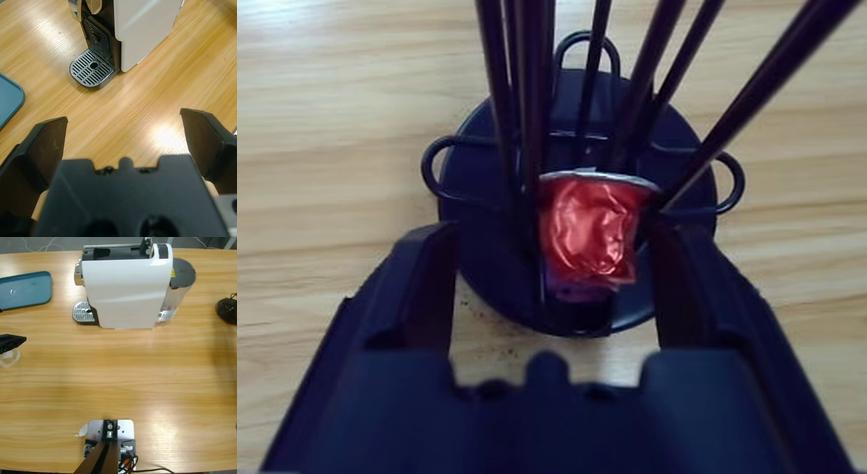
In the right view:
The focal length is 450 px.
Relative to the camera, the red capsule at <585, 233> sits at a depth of 11.0 centimeters.
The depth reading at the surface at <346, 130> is 19.1 centimeters.
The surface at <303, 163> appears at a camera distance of 18.7 centimeters.
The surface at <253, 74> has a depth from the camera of 19.6 centimeters.
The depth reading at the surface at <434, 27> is 20.5 centimeters.
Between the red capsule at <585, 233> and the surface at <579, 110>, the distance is 8.4 centimeters.
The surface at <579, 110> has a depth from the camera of 17.9 centimeters.
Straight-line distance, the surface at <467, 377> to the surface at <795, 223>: 14.7 centimeters.
